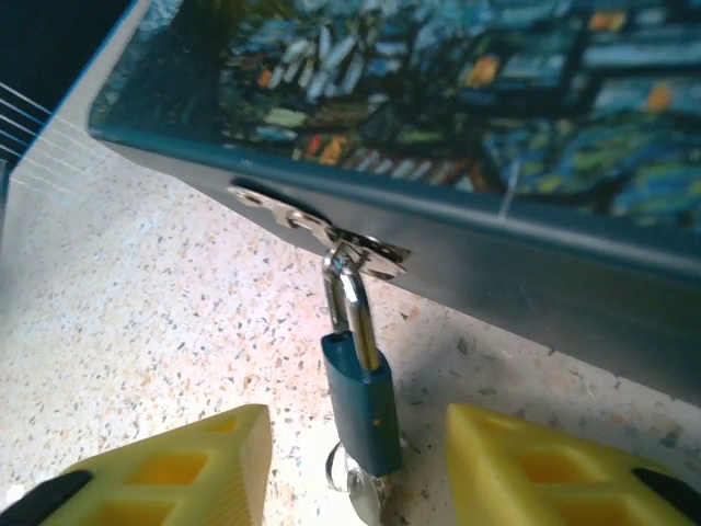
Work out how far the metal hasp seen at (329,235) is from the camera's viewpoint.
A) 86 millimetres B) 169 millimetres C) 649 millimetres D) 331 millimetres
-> A) 86 millimetres
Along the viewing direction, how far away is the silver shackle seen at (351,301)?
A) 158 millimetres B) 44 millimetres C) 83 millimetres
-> C) 83 millimetres
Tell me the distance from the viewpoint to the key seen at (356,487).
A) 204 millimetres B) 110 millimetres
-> B) 110 millimetres
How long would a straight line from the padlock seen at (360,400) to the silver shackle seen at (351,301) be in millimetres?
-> 21 millimetres
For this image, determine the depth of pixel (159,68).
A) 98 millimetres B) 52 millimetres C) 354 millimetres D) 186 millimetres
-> A) 98 millimetres
